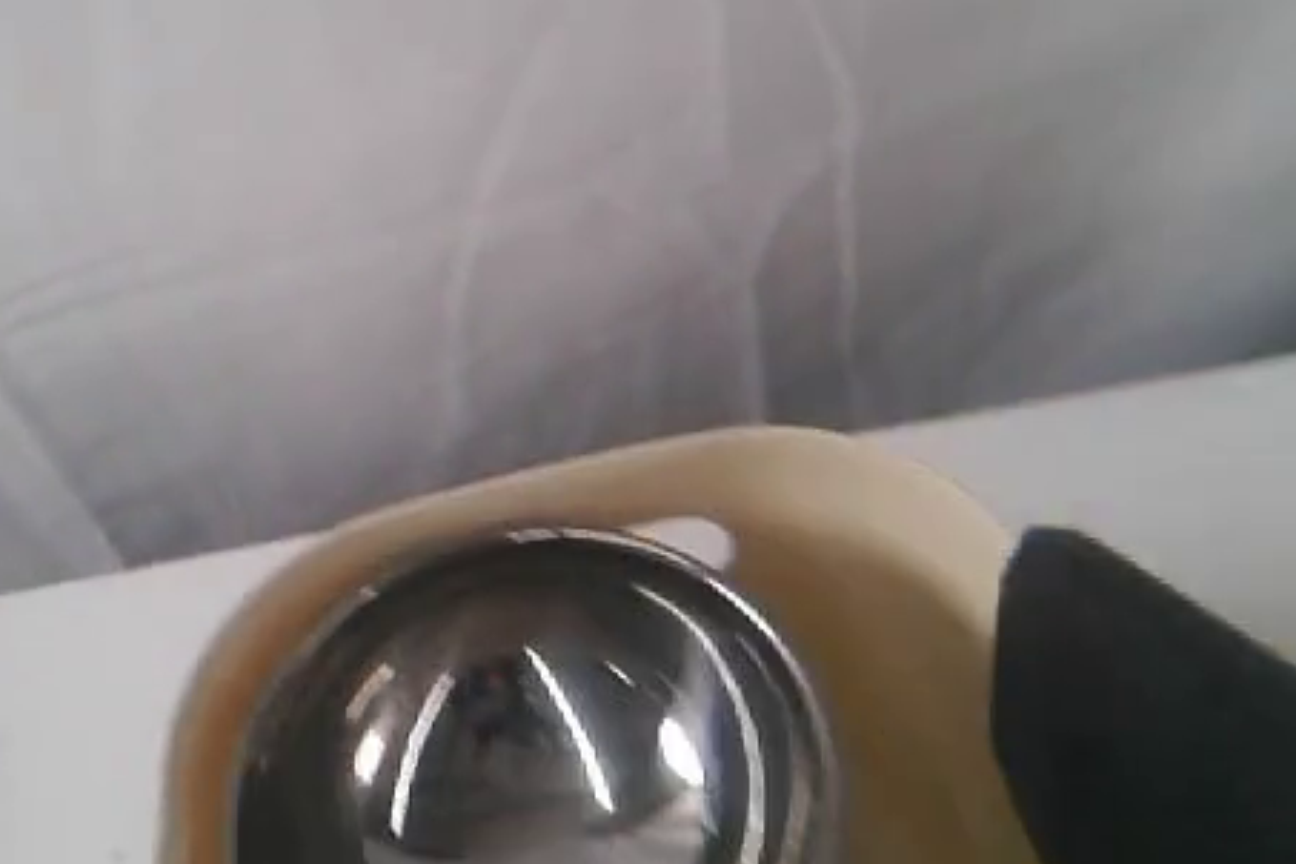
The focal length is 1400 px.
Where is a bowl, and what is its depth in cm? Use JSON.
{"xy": [530, 779], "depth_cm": 29.6}
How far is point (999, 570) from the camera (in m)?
0.28
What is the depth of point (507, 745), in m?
0.30
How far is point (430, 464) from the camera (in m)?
0.56
